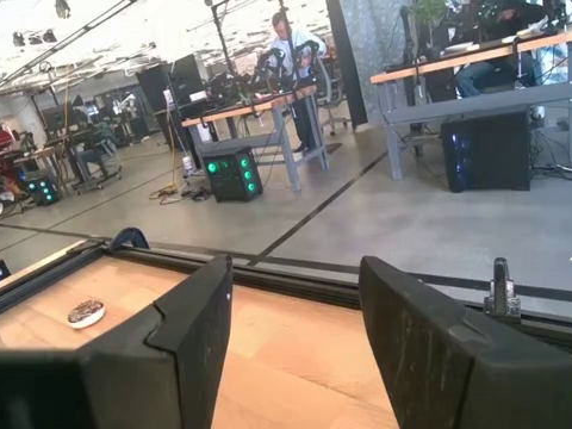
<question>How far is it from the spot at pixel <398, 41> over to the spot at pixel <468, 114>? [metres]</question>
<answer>1.64</answer>
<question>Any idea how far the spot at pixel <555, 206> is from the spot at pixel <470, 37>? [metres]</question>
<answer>1.33</answer>
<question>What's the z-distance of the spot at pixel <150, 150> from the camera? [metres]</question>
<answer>5.17</answer>
